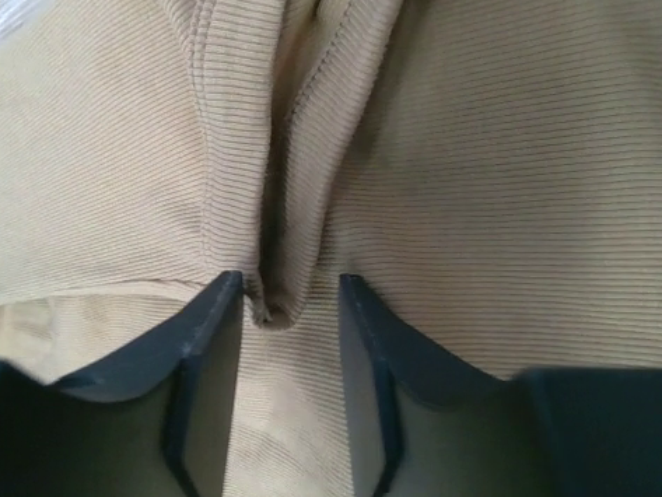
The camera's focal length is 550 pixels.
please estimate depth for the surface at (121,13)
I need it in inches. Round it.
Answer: 7 inches
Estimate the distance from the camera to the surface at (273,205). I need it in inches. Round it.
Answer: 6 inches
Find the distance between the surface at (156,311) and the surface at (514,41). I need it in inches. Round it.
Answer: 6 inches
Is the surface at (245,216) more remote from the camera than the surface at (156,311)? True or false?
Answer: False
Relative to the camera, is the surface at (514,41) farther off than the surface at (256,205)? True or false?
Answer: False
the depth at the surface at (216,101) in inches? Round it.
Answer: 5 inches
